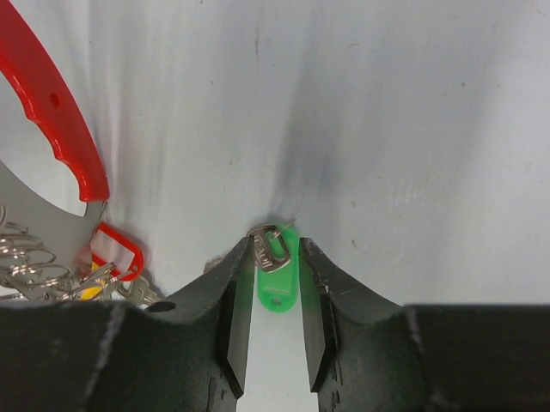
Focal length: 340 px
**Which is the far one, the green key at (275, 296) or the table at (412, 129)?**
the green key

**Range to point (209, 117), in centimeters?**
17.9 cm

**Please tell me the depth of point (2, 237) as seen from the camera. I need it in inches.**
4.9 in

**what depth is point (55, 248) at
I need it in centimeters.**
15.0 cm

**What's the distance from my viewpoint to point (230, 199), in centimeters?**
18.4 cm

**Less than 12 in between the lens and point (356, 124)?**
yes

